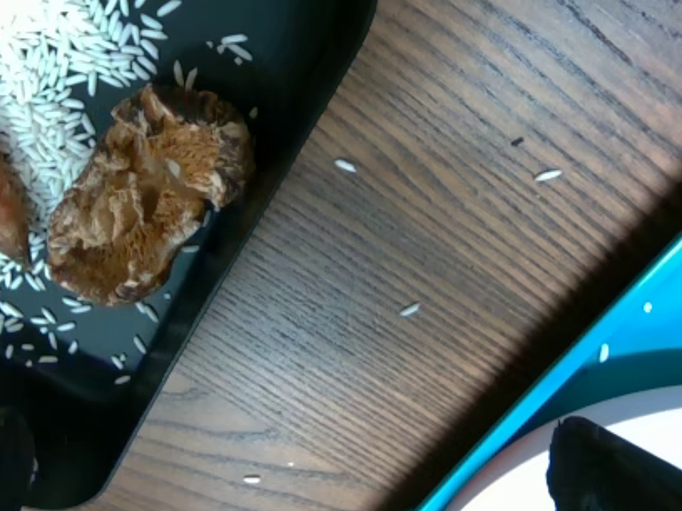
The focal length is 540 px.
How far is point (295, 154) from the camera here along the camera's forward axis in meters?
0.150

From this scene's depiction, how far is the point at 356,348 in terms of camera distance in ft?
0.591

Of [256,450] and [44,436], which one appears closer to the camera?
[44,436]

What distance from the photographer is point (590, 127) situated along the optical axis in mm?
150

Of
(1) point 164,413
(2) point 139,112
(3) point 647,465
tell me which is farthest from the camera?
(1) point 164,413

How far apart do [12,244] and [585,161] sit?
0.165 m

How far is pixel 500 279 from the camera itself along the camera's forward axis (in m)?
0.169

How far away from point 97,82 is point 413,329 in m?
0.119

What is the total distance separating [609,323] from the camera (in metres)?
0.158

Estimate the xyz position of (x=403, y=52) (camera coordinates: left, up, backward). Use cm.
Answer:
(-1.6, 5.3, -14.3)

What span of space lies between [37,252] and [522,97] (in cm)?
15.1

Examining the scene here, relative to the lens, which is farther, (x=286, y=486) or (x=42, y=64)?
(x=286, y=486)

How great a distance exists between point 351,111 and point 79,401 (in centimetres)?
13.8

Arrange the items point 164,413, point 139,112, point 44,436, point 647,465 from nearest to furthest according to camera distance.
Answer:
point 647,465 → point 139,112 → point 44,436 → point 164,413

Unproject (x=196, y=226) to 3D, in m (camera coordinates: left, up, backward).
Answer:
(0.040, 0.008, -0.146)

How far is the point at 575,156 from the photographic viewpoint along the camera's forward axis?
15.3cm

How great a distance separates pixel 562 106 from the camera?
0.148 metres

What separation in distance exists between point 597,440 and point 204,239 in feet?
0.381

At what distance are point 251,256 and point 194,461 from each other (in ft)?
0.297

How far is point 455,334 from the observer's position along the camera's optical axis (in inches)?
6.96

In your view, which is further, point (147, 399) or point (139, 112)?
point (147, 399)

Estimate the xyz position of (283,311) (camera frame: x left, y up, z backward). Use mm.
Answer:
(19, -18, -175)

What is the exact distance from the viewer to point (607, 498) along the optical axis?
0.084 metres
